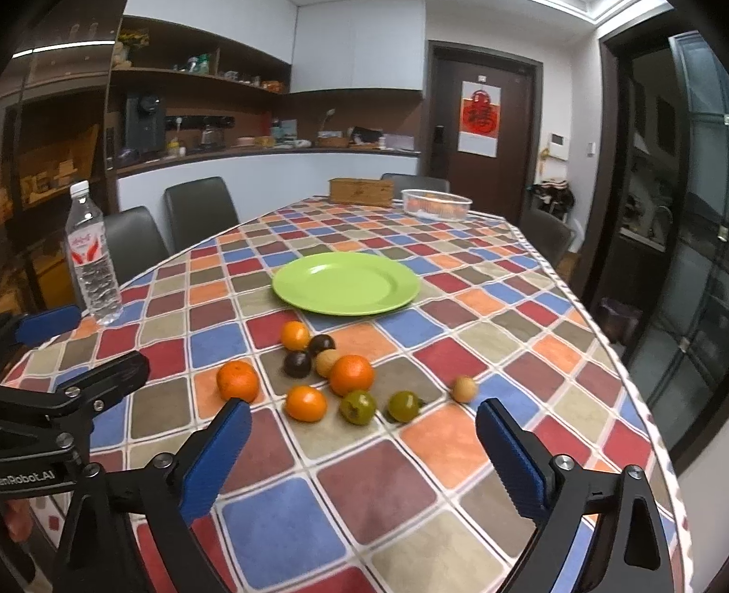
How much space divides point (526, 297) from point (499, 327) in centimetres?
14.8

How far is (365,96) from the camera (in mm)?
1984

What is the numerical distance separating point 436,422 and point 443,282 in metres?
0.30

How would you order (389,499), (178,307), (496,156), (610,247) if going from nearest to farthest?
1. (389,499)
2. (178,307)
3. (610,247)
4. (496,156)

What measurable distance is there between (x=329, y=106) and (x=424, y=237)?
6.613 ft

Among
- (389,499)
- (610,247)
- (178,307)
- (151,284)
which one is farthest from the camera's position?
(610,247)

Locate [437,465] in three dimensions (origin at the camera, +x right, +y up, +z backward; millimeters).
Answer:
(57, -129, -192)

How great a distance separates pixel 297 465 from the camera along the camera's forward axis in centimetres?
18.7

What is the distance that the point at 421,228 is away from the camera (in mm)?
830

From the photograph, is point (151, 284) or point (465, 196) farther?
point (465, 196)

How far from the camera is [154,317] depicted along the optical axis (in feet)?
1.14

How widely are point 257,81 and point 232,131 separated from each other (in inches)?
19.85

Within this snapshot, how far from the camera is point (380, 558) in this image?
0.13m

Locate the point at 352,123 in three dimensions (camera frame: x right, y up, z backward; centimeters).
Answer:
(-9.4, 143.1, -211.2)

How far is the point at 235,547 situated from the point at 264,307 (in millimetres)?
308

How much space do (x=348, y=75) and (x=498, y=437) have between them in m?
2.33

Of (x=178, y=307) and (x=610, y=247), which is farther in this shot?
(x=610, y=247)

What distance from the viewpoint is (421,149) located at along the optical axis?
2.10 metres

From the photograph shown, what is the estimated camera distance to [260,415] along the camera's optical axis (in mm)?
226

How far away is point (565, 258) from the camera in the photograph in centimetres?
171.5

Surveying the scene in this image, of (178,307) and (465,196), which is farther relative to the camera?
(465,196)

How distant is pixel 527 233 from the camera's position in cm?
86.3

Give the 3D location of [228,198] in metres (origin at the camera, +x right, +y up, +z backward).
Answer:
(-0.648, 0.478, -1.232)
